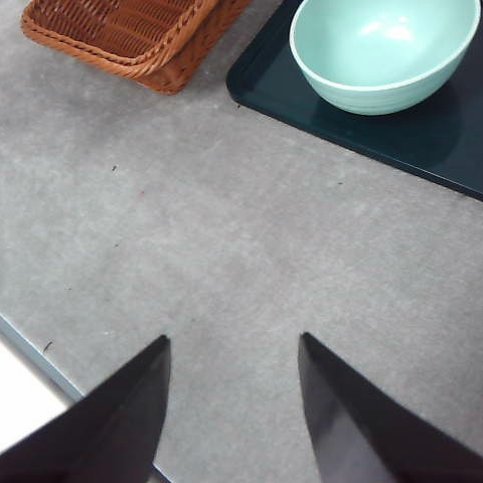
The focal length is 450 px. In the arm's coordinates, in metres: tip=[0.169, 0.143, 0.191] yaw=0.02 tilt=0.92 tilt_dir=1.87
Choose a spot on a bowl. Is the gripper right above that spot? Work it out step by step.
Bowl: at (372, 55)
Going straight down, the gripper lands at: (331, 425)
Error right in the image: about 0.060 m
Error up in the image: about 0.268 m
Image right, in the arm's axes = (cos(yaw), sin(yaw)) = (cos(0.02), sin(0.02)) = (1.000, 0.020)
Image up, in the arm's axes = (-sin(yaw), cos(yaw)) = (-0.020, 1.000)
Move = error right * image right + error up * image up = 0.060 * (1.000, 0.020) + 0.268 * (-0.020, 1.000) = (0.055, 0.269) m
Target = tip + move = (0.169, 0.143) + (0.055, 0.269) = (0.224, 0.412) m
Distance to move = sqrt(0.055^2 + 0.269^2) = 0.275 m
Lined up (within 0.02 m)? 0.275 >= 0.02, so no
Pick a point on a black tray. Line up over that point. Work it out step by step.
Black tray: at (473, 140)
Going straight down, the gripper lands at: (331, 425)
Error right in the image: about 0.113 m
Error up in the image: about 0.176 m
Image right, in the arm's axes = (cos(yaw), sin(yaw)) = (cos(0.02), sin(0.02)) = (1.000, 0.020)
Image up, in the arm's axes = (-sin(yaw), cos(yaw)) = (-0.020, 1.000)
Move = error right * image right + error up * image up = 0.113 * (1.000, 0.020) + 0.176 * (-0.020, 1.000) = (0.109, 0.178) m
Target = tip + move = (0.169, 0.143) + (0.109, 0.178) = (0.278, 0.321) m
Distance to move = sqrt(0.109^2 + 0.178^2) = 0.209 m
Lined up before moving (within 0.02 m)? 0.209 >= 0.02, so no
